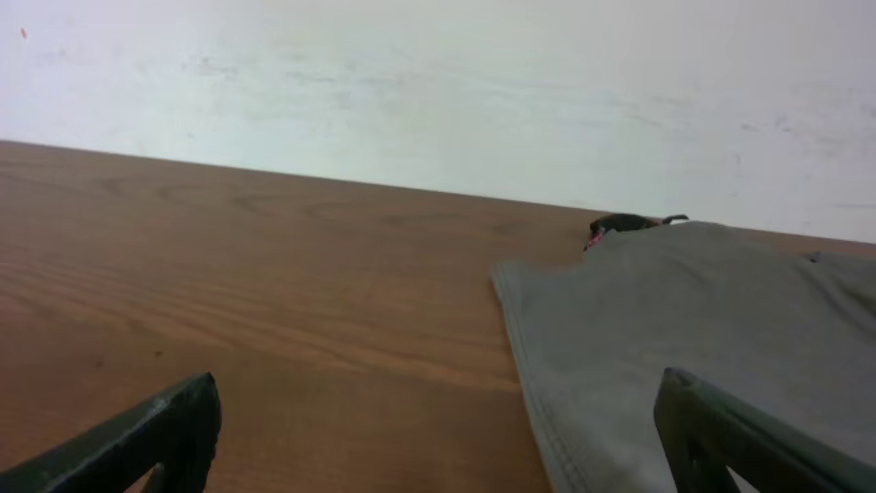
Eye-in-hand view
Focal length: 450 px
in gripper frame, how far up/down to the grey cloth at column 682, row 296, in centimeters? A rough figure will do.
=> 14cm down
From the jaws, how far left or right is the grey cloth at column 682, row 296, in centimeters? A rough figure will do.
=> 23cm right
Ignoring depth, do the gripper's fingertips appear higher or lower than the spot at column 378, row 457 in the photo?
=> higher
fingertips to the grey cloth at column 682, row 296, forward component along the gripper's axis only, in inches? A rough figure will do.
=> 11in
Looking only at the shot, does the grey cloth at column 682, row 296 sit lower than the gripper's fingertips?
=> no
